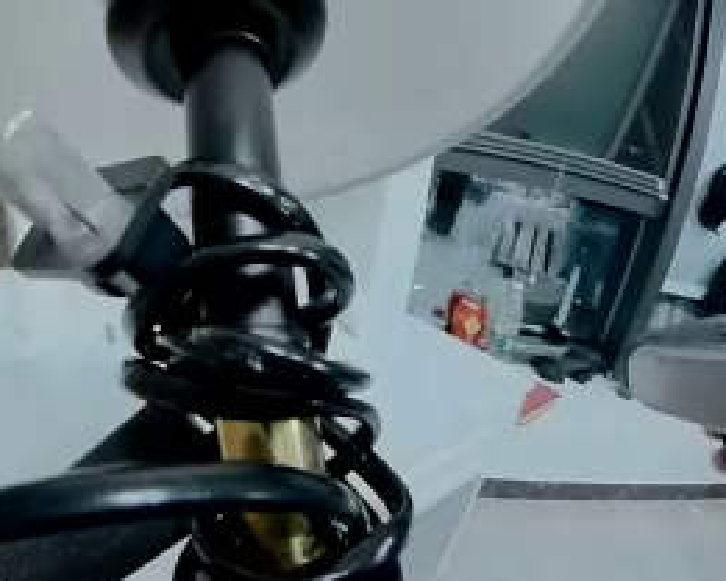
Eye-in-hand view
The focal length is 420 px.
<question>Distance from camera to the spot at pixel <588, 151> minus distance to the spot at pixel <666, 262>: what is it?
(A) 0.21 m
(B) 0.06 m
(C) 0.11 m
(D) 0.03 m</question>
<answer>A</answer>
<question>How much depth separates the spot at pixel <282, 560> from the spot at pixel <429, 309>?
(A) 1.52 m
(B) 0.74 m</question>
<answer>A</answer>
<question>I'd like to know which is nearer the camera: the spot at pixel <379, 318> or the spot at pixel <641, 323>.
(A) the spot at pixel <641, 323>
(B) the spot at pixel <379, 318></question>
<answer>B</answer>
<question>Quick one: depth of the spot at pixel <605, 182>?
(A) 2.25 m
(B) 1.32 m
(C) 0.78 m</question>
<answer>B</answer>
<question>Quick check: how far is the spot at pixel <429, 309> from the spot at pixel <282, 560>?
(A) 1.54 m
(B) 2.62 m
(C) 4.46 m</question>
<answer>A</answer>
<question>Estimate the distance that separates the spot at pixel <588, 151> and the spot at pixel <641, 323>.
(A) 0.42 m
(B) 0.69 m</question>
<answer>B</answer>
